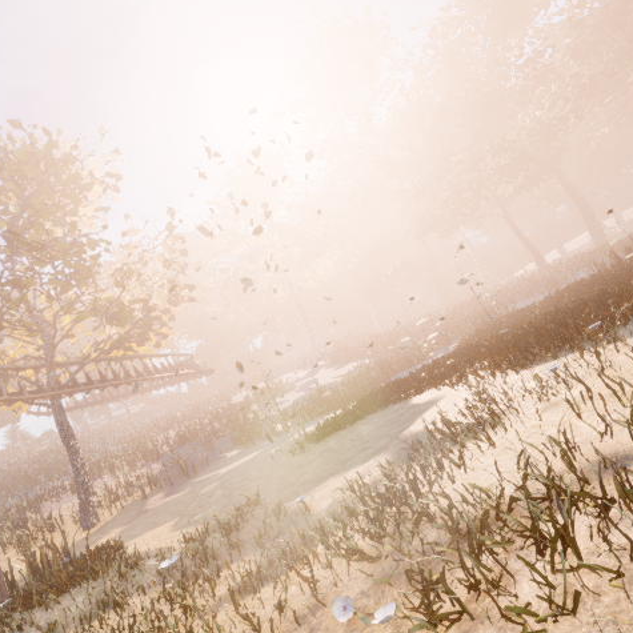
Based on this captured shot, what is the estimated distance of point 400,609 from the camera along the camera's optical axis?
12.7 ft

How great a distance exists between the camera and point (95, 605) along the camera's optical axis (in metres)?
7.37

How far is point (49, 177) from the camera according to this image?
2151 centimetres

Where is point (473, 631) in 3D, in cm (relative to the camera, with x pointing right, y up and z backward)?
(106, -214, -309)

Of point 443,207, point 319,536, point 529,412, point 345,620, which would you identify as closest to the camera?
point 345,620

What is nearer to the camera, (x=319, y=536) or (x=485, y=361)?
(x=319, y=536)

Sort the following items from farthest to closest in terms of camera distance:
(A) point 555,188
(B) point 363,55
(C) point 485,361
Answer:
(A) point 555,188
(B) point 363,55
(C) point 485,361

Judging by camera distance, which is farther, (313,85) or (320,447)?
(313,85)

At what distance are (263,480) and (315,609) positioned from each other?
7491mm

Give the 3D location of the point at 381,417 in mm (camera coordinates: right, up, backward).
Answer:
(1688, -2669, -11665)

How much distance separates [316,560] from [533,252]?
47.7 meters

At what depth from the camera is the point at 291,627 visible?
427 cm

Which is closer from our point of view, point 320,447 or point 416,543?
point 416,543

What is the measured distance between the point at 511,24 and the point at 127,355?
51826mm

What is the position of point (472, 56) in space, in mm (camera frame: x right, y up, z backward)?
(17317, 29383, -48589)

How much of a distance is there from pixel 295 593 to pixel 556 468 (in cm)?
292

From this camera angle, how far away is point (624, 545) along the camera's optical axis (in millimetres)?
2874

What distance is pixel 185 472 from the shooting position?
70.0 feet

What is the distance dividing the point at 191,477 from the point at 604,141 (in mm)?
73947

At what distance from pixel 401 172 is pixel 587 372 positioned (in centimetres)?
4671

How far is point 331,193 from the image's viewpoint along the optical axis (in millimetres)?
56317

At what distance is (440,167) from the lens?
45500 millimetres

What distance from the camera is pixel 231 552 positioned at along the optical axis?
752 cm
